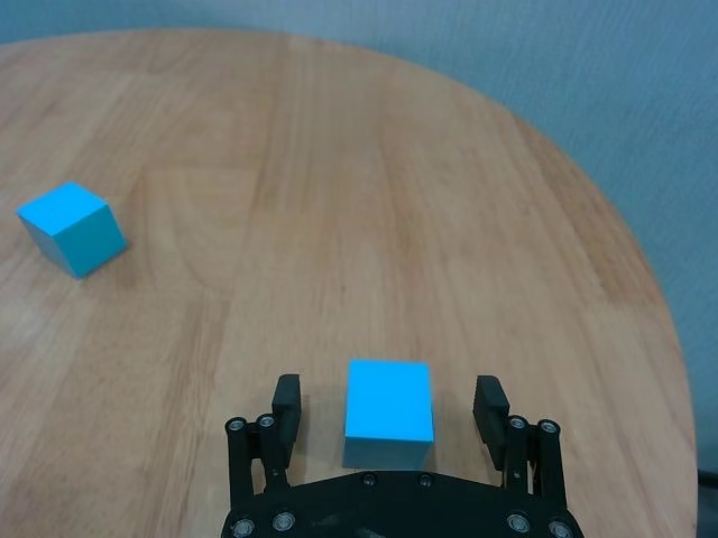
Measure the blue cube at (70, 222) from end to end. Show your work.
Real span ~ 4.2 cm
Edge pixels: (51, 191), (98, 265)
Apparent span = sqrt((98 - 51)**2 + (265 - 191)**2) = 88 px
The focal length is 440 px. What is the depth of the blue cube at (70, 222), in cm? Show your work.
Depth = focal length * real span / apparent span = 440 * 4.2 / 88 = 21.0 cm
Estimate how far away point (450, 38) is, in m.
0.426
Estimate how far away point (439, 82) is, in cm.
39.8
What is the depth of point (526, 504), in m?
0.100
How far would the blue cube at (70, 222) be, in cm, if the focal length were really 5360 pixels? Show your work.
Depth = focal length * real span / apparent span = 5360 * 4.2 / 88 = 255.8 cm
